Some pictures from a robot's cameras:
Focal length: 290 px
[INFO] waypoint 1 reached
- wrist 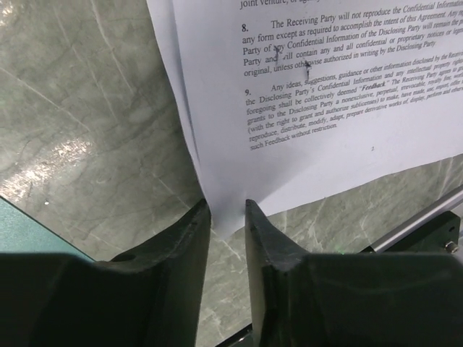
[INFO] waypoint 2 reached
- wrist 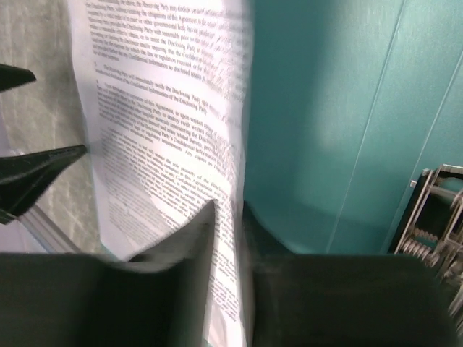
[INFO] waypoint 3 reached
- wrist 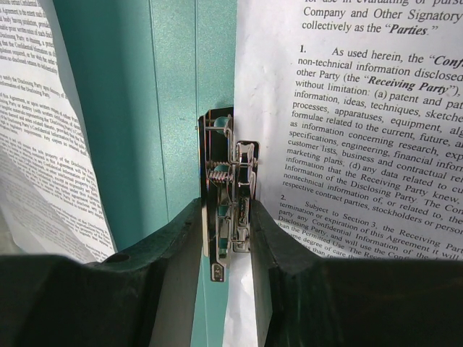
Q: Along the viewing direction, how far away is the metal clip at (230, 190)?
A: Roughly 13.4 centimeters
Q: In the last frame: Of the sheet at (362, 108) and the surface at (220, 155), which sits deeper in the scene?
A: The surface at (220, 155)
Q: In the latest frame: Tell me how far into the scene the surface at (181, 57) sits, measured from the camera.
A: Roughly 13.6 centimeters
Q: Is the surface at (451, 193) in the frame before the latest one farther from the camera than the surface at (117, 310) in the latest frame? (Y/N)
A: Y
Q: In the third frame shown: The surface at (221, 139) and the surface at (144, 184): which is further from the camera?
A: The surface at (144, 184)
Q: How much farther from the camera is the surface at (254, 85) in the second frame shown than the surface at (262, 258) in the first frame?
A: 5.8 centimeters
